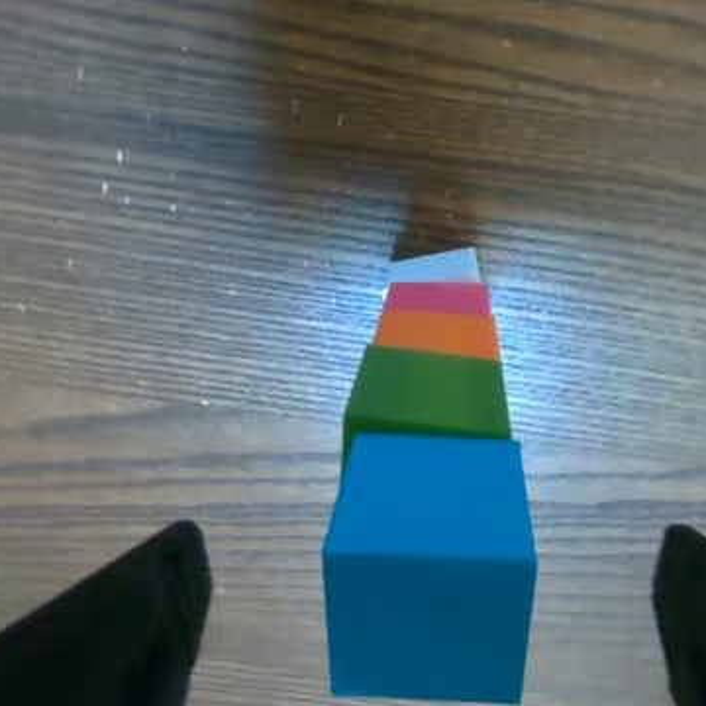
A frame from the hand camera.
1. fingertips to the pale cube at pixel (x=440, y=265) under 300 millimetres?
yes
